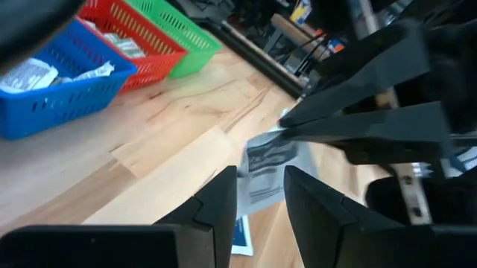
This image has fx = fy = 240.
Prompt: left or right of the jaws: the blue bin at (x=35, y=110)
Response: left

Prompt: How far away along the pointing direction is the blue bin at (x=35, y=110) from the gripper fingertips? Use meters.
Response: roughly 0.070 meters

